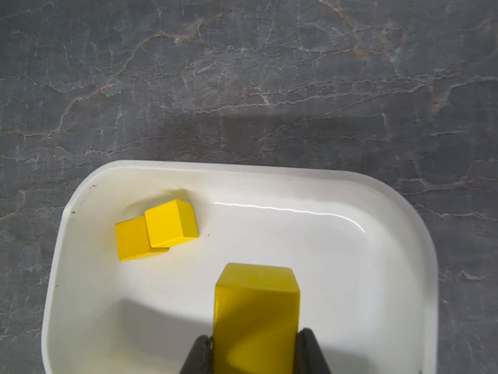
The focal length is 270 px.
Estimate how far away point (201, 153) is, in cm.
25.4
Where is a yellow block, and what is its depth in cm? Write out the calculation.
Position in the image: (257, 292)
Edges: (214, 320), (297, 326)
Size in pixels = √((297 - 214)² + (326 - 320)²) = 83 px
Physical size ≈ 2.8 cm
Distance from the camera = focal length · physical size / size in pixels = 270 · 2.8 / 83 = 9.1 cm
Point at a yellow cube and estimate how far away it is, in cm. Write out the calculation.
Position in the image: (133, 243)
Edges: (134, 218), (144, 257)
Size in pixels = √((144 - 134)² + (257 - 218)²) = 40 px
Physical size ≈ 3.2 cm
Distance from the camera = focal length · physical size / size in pixels = 270 · 3.2 / 40 = 21.6 cm
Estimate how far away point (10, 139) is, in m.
0.315
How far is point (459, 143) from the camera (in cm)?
20.3
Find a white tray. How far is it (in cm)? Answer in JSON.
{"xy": [329, 224], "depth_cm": 21.5}
